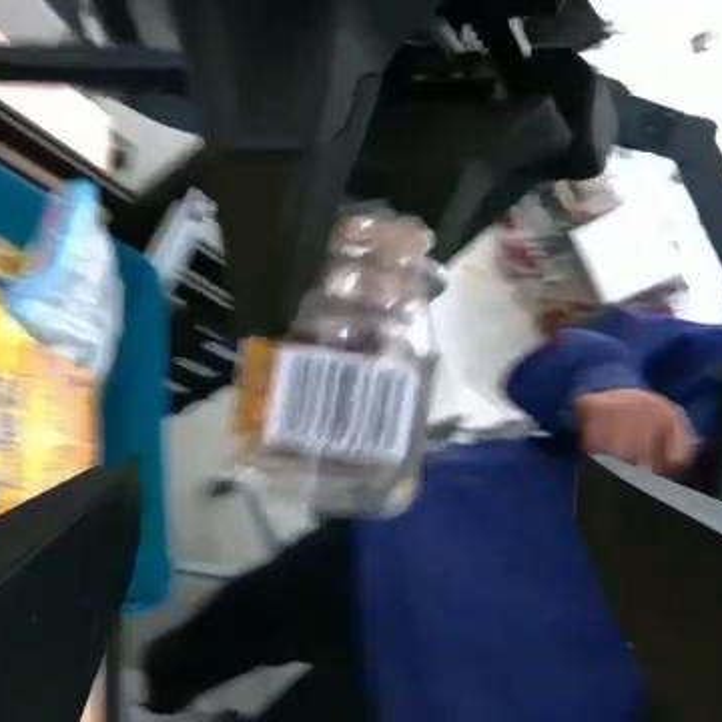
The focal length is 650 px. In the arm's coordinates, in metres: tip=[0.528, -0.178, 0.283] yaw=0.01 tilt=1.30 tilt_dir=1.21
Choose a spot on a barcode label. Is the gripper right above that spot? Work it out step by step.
Barcode label: at (339, 402)
Where the gripper would land: (306, 504)
Offset right in the image ≈ -0.006 m, ignoring height (the point only appears right of the landing spot because of the viewpoint)
Offset up in the image ≈ 0.014 m
Image right, in the arm's axes = (cos(yaw), sin(yaw)) = (cos(0.01), sin(0.01)) = (1.000, 0.010)
Image up, in the arm's axes = (-sin(yaw), cos(yaw)) = (-0.010, 1.000)
Move = offset right · image right + offset up · image up = -0.006 · (1.000, 0.010) + 0.014 · (-0.010, 1.000) = (-0.006, 0.014) m
New position = tip + move = (0.528, -0.178) + (-0.006, 0.014) = (0.522, -0.164) m
Distance to move = √((-0.006)² + 0.014²) = 0.015 m
Lined up (within 0.02 m)? 0.015 < 0.02, so yes
